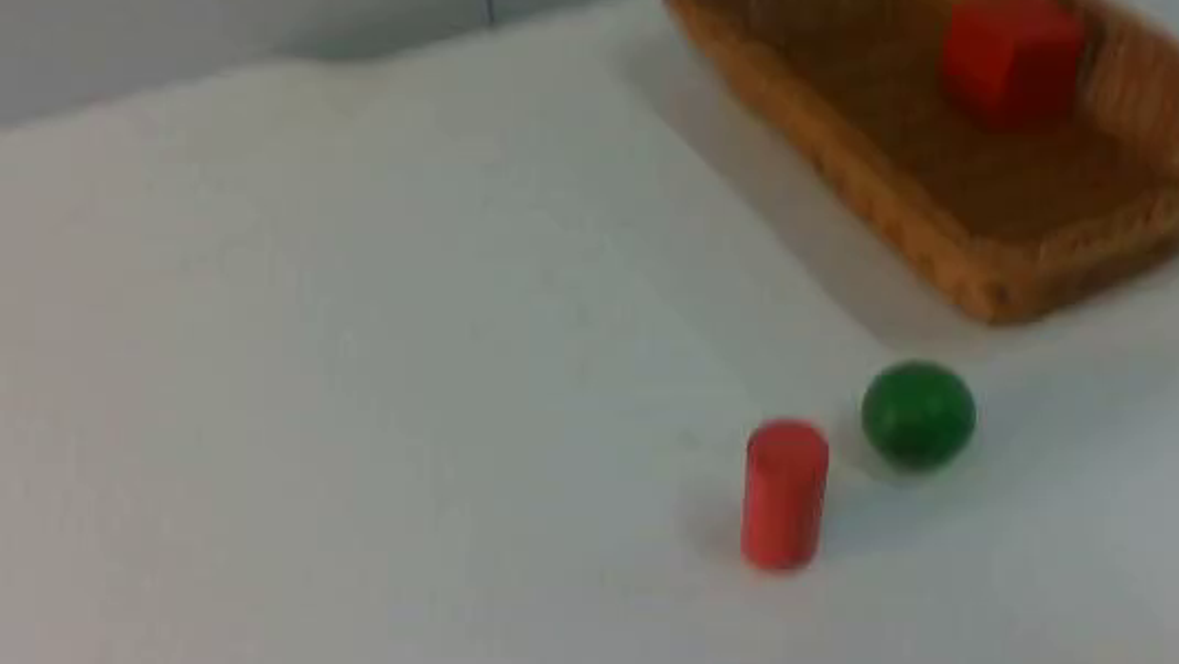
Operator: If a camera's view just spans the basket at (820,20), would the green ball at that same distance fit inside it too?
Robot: yes
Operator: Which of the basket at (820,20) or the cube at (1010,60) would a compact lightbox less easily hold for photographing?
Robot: the basket
